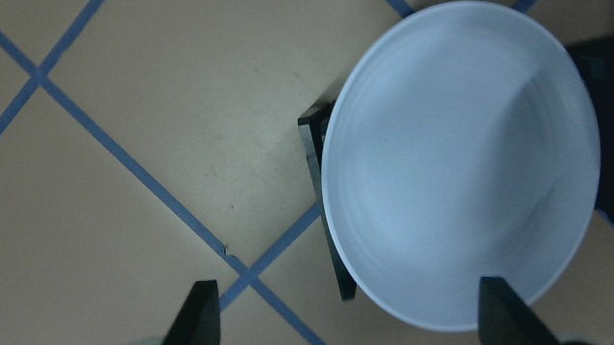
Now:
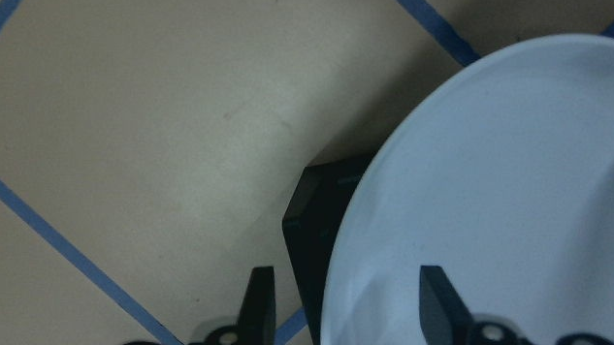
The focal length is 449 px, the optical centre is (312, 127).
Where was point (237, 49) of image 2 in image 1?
[263, 21]
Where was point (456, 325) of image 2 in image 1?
on the gripper
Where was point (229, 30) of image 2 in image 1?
[258, 8]
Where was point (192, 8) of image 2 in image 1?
out of view
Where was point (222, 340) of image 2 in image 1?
on the gripper
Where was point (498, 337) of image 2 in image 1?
on the gripper
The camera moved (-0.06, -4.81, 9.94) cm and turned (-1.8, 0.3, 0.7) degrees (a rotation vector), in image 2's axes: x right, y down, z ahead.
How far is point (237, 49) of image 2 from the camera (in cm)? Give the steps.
Match in image 1: (263, 21)
Lens distortion: small
Corrected for the turn = (263, 21) rotated by (1.8, -0.3, -0.7) degrees = (259, 7)
Parallax in y = 7 - 49 = -42 px
Pixels from centre = 7 - 127 = -120 px
Depth = (focal length * move down - pixels from centre * move ahead) / parallax = (449 * (-4.81) - (-120) * 9.94) / (-42) = (-2159.69 - (-1192.8)) / (-42) = -966.89 / (-42) = 23.0 cm
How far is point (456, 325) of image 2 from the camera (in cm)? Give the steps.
Match in image 1: it moves with the camera, so can't triangulate
Estimated depth ~ 11.6 cm
